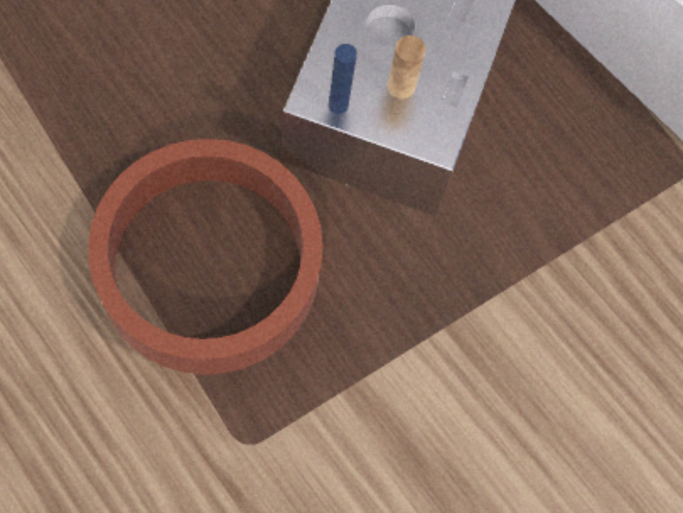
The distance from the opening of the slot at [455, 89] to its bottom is 0.005 m.
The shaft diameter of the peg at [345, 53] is 0.008 m.
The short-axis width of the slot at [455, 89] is 0.006 m.
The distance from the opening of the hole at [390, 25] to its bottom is 0.009 m.
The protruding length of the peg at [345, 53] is 0.039 m.
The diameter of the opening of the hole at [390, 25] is 0.019 m.
